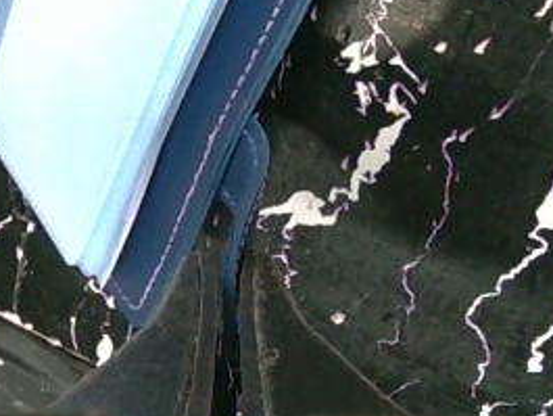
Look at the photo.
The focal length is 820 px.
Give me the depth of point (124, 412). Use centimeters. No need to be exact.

roughly 8 cm

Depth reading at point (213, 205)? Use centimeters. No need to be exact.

roughly 16 cm

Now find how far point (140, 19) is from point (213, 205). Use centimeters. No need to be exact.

roughly 4 cm

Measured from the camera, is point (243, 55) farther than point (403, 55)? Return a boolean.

false

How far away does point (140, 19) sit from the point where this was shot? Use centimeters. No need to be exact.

roughly 16 cm

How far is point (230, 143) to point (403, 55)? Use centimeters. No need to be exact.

roughly 5 cm

